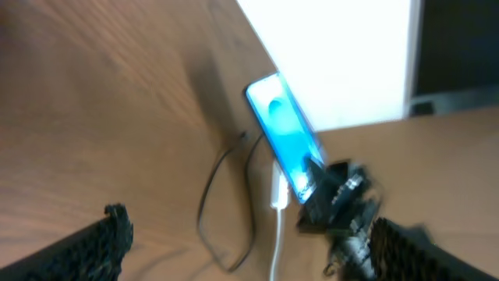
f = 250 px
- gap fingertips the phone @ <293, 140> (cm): 23
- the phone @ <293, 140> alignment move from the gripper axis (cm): right 5 / down 7
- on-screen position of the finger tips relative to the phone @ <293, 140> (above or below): below
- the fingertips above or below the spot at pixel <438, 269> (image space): above
